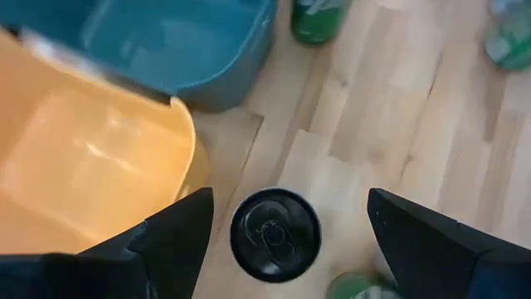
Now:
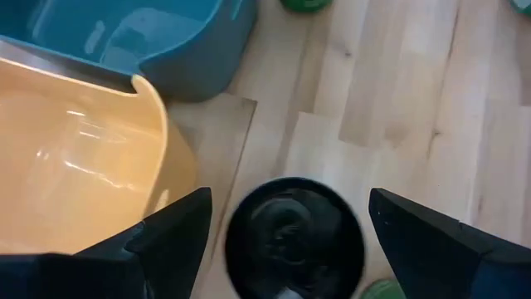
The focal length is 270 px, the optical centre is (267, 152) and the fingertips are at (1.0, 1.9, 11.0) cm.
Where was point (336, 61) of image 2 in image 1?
[334, 89]
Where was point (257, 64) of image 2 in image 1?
[267, 85]
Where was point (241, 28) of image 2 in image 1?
[257, 57]
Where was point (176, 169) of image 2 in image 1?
[196, 169]
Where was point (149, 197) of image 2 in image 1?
[178, 191]
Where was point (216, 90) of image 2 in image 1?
[230, 104]
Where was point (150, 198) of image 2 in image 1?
[178, 191]
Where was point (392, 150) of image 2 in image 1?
[371, 168]
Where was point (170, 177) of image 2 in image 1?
[192, 175]
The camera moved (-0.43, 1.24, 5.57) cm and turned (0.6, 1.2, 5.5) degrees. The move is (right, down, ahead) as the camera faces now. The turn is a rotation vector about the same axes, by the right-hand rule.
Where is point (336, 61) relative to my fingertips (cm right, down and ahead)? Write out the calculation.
Same point in image 1: (334, 89)
Lens distortion: small
Without the rotation = (334, 89) rotated by (-0.6, -1.2, -5.5) degrees = (322, 86)
Disparity in y = 86 - 61 = 25 px
Pixels from centre = 86 - 152 = -66 px
Depth = (focal length * move down - pixels from centre * move ahead) / disparity = (270 * 1.24 - (-66) * 5.57) / 25 = (334.8 - (-367.62)) / 25 = 702.42 / 25 = 28.1 cm
Right of the camera = (x - centre x) * depth / focal length = (336 - 267) * 28.1 / 270 = 7.2 cm
Down from the camera = (y - centre y) * depth / focal length = (61 - 152) * 28.1 / 270 = -9.5 cm
Offset = (right, down, depth) - fingertips = (7.2, -9.5, 28.1) - (1.0, 1.9, 11.0) = (6.2, -11.4, 17.1) cm
Is that point where the fingertips would close? no
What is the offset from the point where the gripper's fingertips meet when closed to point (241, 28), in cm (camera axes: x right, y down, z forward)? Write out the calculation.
Same point in image 1: (257, 57)
Lens distortion: small
Without the rotation = (257, 57) rotated by (-0.6, -1.2, -5.5) degrees = (242, 62)
Disparity in y = 62 - 28 = 34 px
Pixels from centre = 62 - 152 = -90 px
Depth = (focal length * move down - pixels from centre * move ahead) / disparity = (270 * 1.24 - (-90) * 5.57) / 34 = (334.8 - (-501.3)) / 34 = 836.1 / 34 = 24.6 cm
Right of the camera = (x - centre x) * depth / focal length = (241 - 267) * 24.6 / 270 = -2.4 cm
Down from the camera = (y - centre y) * depth / focal length = (28 - 152) * 24.6 / 270 = -11.3 cm
Offset = (right, down, depth) - fingertips = (-2.4, -11.3, 24.6) - (1.0, 1.9, 11.0) = (-3.4, -13.2, 13.6) cm
Is that point where the fingertips would close? no
